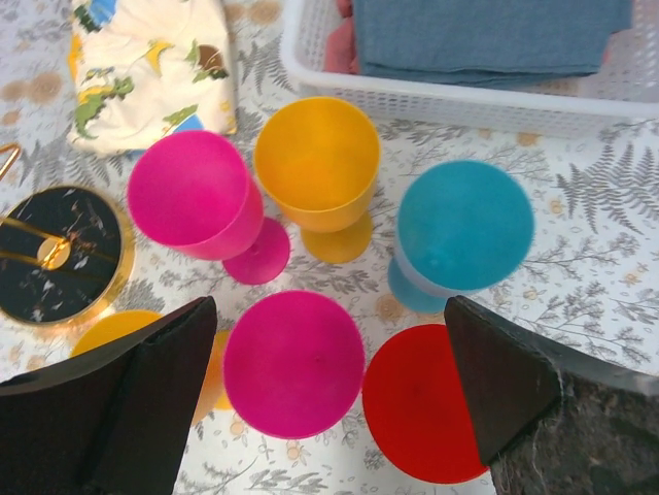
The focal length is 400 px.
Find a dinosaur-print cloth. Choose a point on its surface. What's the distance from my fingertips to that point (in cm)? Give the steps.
Where the fingertips would meet: at (331, 302), depth ≈ 14.9 cm
Dinosaur-print cloth: at (149, 66), depth ≈ 43.6 cm
Forward = object depth - fingertip depth = 43.6 - 14.9 = 28.7 cm
Right of the fingertips ≈ -20.0 cm
Down from the fingertips ≈ -22.1 cm
Total distance = sqrt(forward^2 + right^2 + down^2) = sqrt(28.7^2 + (-20.0)^2 + (-22.1)^2) = 41.4 cm
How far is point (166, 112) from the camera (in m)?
0.419
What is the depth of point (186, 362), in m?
0.119
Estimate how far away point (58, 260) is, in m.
0.413
